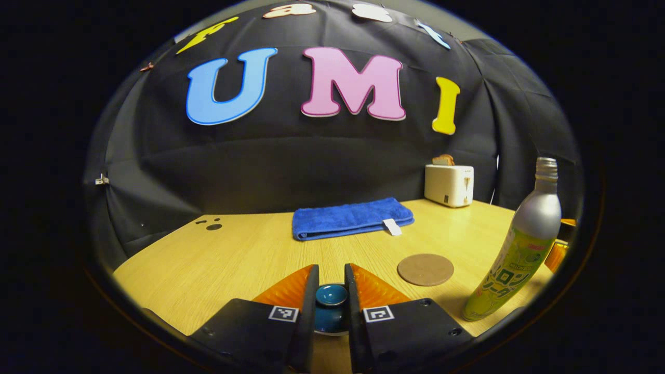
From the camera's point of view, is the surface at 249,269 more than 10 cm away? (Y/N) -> Y
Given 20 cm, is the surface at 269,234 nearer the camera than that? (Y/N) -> N
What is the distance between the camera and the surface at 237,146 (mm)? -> 445 mm
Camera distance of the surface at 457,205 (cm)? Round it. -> 48 cm
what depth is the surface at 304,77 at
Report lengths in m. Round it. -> 0.39 m
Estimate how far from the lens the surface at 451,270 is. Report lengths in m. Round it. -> 0.18 m
